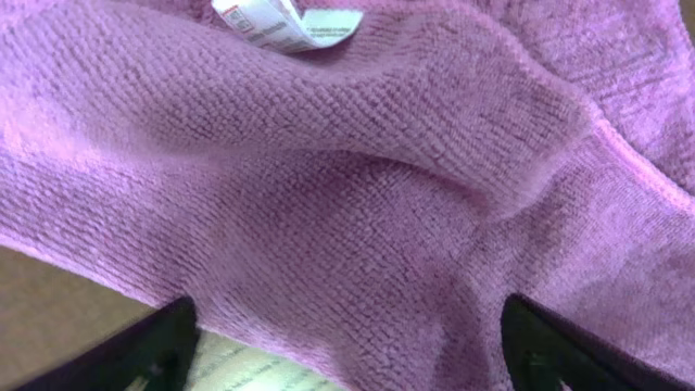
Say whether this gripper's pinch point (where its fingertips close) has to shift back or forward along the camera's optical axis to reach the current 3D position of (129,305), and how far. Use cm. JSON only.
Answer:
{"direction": "forward", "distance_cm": 2.6}

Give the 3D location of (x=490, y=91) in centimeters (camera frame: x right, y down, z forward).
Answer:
(3.5, -2.4, 8.4)

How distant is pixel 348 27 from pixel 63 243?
104 millimetres

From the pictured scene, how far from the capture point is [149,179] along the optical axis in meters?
0.108

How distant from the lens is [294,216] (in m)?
0.106

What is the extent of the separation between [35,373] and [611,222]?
7.96 inches

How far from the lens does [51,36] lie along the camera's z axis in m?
0.080

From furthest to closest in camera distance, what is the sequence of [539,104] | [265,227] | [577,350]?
1. [265,227]
2. [539,104]
3. [577,350]

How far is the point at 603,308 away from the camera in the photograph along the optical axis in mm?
119

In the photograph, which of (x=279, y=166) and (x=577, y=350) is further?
(x=279, y=166)

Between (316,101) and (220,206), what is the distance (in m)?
0.050

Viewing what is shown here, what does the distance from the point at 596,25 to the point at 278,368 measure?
15.7 centimetres

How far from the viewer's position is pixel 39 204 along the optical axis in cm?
10.3

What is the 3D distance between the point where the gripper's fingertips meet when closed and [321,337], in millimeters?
11

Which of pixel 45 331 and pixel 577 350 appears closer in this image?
pixel 577 350

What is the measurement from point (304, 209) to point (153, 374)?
56 mm

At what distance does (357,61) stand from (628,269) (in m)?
0.113

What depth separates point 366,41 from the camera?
0.302 feet

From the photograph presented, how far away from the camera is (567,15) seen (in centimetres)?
11.5

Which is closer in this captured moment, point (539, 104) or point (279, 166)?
point (539, 104)

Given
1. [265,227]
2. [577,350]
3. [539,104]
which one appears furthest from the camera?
[265,227]

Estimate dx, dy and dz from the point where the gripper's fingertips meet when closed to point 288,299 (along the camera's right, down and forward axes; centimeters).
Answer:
(-1.6, -0.4, 0.8)

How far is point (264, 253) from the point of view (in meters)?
0.105

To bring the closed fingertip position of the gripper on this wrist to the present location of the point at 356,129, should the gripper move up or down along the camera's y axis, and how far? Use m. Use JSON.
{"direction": "up", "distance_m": 0.050}

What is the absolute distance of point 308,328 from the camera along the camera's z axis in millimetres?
102

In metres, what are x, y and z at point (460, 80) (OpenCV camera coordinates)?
(0.027, -0.026, 0.082)

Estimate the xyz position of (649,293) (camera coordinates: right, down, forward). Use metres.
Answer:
(0.104, 0.034, 0.119)
